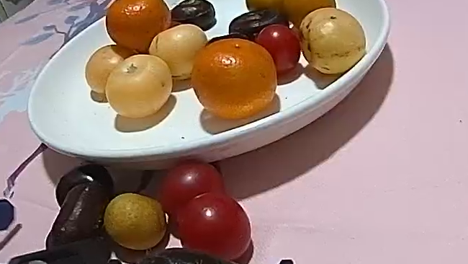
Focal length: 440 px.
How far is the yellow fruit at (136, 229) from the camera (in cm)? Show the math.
Physical size ≈ 2.6 cm
Edges: (136, 194), (136, 250)
Size in pixels = 250 - 194 = 56 px
Depth = focal length × physical size / size in pixels = 440 × 2.6 / 56 = 20.4 cm
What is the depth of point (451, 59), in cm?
24.8
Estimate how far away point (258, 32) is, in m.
0.289
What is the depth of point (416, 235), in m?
0.167
